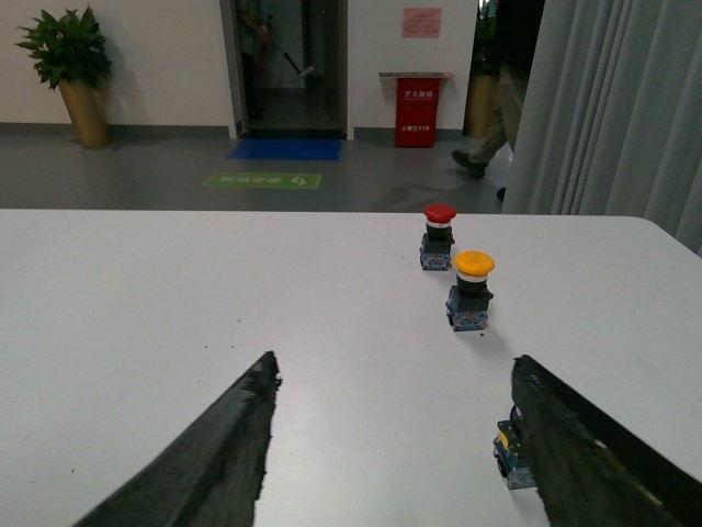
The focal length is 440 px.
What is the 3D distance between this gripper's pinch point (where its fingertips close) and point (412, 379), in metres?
0.296

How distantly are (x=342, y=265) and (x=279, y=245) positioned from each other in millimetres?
103

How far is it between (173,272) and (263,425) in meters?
0.483

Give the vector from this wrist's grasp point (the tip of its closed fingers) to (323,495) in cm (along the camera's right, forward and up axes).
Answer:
(-2.7, 19.0, -12.8)

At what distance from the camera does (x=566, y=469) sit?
78 millimetres

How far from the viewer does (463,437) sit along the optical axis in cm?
33.0

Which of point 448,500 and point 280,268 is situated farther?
point 280,268

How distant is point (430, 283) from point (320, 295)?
129 millimetres

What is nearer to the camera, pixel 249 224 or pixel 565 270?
pixel 565 270

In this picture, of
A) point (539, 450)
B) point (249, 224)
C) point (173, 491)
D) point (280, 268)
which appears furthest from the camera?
point (249, 224)

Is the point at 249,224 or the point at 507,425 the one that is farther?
the point at 249,224

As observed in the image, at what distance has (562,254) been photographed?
58.1 cm

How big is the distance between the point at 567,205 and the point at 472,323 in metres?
0.984

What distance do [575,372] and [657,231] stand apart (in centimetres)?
39.1

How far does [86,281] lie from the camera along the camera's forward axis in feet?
1.694

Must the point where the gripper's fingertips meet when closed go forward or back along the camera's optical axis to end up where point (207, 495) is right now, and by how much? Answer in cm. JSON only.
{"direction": "back", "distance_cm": 3.2}

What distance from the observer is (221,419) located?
0.250 ft

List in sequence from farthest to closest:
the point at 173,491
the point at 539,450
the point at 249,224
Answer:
the point at 249,224 → the point at 539,450 → the point at 173,491

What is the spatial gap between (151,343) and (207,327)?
5.4cm

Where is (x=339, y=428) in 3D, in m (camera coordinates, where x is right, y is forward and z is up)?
(-0.010, 0.338, -0.123)

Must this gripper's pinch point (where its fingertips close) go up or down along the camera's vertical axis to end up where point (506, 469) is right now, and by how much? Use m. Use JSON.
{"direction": "down", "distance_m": 0.113}

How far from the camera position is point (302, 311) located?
18.47 inches

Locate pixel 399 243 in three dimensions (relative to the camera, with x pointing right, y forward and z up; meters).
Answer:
(0.065, 0.599, 0.036)

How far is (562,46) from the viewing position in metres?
1.221

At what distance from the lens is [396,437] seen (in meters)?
0.331

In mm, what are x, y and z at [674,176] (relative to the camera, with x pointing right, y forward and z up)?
(646, 869, 188)

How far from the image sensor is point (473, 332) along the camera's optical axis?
43.9 centimetres
